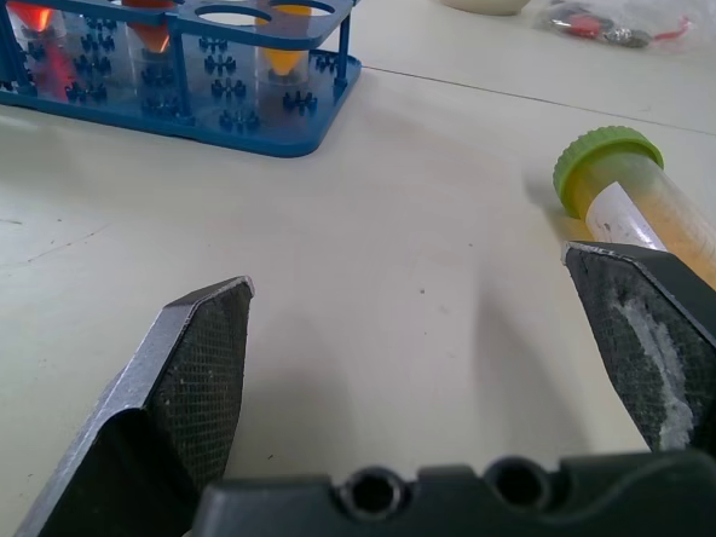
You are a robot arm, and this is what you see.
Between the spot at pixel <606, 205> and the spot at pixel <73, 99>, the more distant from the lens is the spot at pixel <73, 99>.
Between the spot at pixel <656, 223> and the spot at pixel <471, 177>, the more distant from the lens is the spot at pixel <471, 177>.
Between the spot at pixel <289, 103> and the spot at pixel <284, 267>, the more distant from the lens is the spot at pixel <289, 103>.
